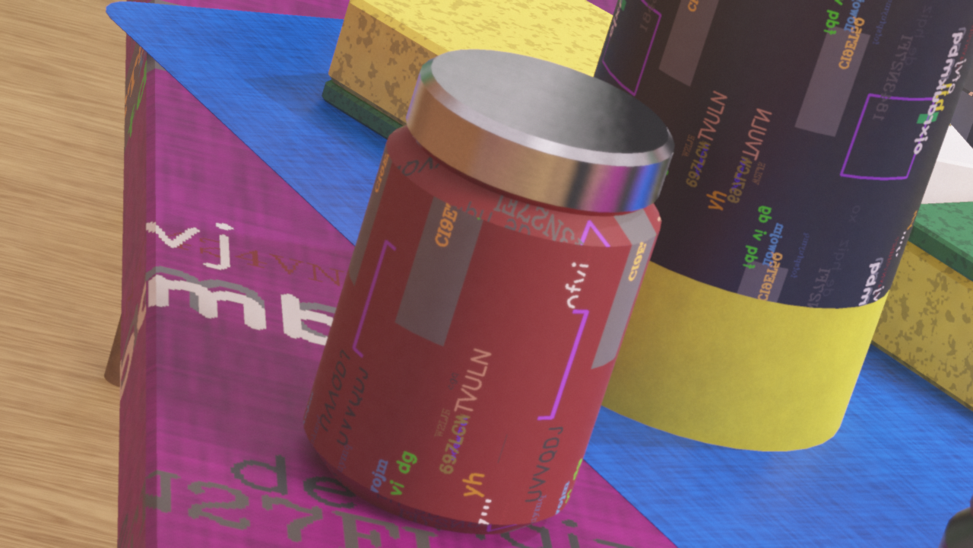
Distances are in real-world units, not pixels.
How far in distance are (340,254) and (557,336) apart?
6.45 inches

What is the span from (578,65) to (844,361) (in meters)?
0.166

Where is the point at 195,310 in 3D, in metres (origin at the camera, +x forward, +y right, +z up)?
(0.884, -0.070, -0.009)

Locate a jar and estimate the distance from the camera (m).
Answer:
(489, 292), 0.785 m

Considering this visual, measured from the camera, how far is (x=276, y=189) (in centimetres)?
97.5

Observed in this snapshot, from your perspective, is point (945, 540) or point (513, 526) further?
point (513, 526)

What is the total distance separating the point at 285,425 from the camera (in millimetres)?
839

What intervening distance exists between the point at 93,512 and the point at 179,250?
1.589 meters

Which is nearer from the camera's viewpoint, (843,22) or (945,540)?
(945,540)

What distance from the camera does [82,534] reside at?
2451 millimetres

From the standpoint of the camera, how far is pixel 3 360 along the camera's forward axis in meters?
2.666

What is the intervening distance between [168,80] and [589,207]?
0.895 ft

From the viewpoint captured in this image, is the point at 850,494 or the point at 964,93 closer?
the point at 850,494

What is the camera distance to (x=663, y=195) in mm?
884

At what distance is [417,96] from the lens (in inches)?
31.33

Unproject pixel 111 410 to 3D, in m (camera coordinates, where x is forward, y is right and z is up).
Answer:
(2.642, -0.271, -0.099)

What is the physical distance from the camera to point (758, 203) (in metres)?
0.877

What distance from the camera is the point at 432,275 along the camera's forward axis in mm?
788
